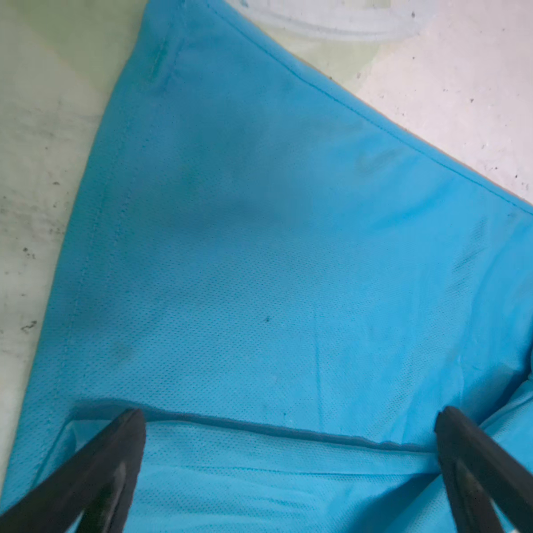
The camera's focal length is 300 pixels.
tool tip to the blue cloth seen at [304, 285], distance please
In inches, please. Round it.
3 in.

